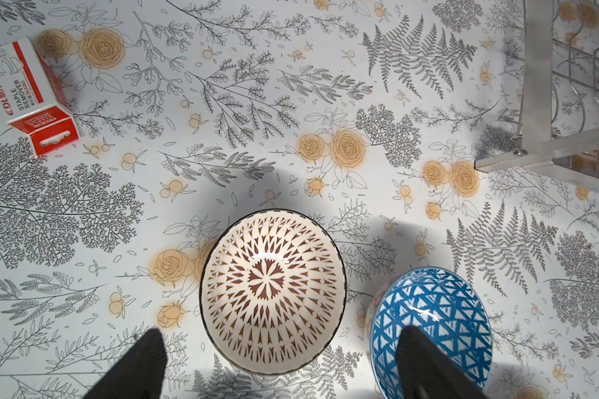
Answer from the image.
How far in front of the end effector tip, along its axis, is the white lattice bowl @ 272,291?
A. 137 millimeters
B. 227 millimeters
A

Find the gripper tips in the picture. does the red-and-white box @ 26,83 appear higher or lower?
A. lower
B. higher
B

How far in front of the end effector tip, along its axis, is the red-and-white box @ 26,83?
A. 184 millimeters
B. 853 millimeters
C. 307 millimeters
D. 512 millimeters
A

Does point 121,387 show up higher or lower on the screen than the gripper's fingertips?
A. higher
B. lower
B

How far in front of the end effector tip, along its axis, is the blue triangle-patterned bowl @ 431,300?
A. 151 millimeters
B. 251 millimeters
A

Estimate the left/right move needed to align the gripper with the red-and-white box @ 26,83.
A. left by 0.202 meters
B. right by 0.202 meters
A

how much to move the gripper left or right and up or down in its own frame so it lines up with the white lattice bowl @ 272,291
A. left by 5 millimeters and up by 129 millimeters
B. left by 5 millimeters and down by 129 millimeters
B

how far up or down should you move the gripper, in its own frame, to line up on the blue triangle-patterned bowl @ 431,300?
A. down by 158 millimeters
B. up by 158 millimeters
A

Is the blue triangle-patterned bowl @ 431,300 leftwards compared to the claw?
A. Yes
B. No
B

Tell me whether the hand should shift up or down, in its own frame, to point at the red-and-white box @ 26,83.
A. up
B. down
A

